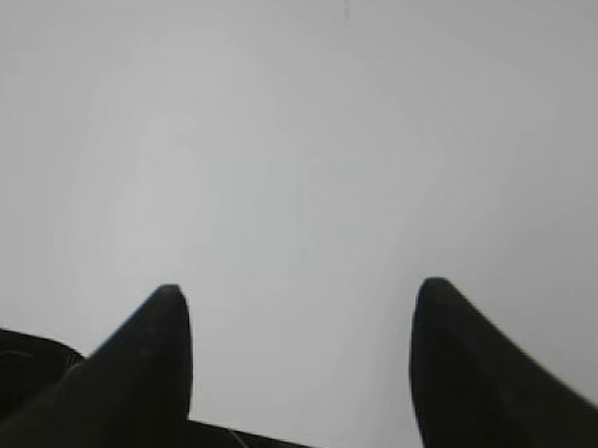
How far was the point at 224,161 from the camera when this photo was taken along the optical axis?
35.6cm

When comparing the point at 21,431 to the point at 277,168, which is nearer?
the point at 21,431

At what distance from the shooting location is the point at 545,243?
34.9cm

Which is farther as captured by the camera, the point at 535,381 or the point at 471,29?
the point at 471,29

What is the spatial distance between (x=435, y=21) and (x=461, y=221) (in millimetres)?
114

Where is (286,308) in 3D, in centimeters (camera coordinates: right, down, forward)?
(-0.7, 4.5, 34.8)

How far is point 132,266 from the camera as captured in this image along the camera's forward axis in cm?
35.1

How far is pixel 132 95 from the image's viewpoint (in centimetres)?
36.0

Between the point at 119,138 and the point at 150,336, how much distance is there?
0.916ft

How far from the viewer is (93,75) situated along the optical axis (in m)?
0.361

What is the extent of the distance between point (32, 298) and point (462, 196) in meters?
0.236

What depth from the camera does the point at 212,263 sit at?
13.81 inches

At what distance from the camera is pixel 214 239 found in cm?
35.2

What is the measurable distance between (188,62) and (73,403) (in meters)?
0.303

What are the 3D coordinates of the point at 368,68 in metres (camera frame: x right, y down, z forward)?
(0.039, -0.087, 0.359)

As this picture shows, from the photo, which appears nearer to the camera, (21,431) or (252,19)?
(21,431)

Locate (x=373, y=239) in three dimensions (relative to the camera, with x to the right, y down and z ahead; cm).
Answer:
(4.0, 0.9, 35.0)

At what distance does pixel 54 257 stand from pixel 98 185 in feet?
0.145

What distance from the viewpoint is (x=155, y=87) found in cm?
36.0

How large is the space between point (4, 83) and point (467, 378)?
1.125 ft

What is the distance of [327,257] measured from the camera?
0.350 m
